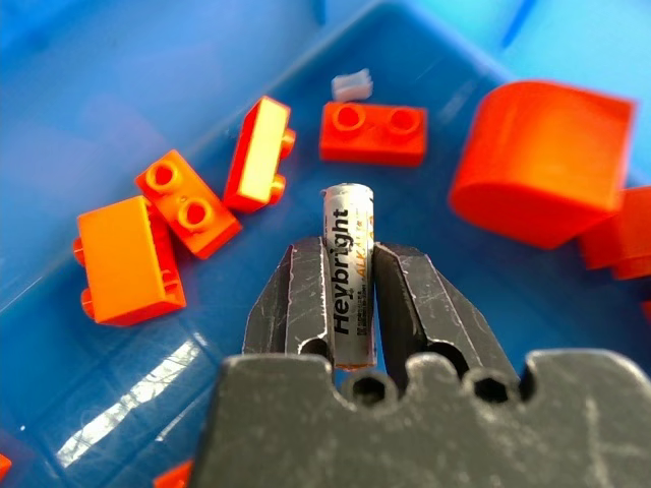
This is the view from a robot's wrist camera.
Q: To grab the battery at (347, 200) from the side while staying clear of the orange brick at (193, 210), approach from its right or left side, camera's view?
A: Right.
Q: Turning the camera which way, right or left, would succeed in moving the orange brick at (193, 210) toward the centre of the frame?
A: Left.
